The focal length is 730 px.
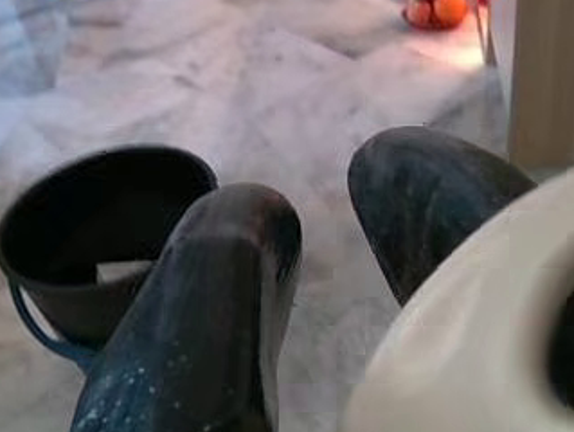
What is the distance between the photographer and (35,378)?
3.572ft

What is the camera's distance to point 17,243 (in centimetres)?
94.7

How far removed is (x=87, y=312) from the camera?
2.802 ft

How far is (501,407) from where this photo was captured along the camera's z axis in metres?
0.092

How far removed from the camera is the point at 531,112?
48.54 inches

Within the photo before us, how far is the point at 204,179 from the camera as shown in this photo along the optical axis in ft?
3.154

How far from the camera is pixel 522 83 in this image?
120.5cm
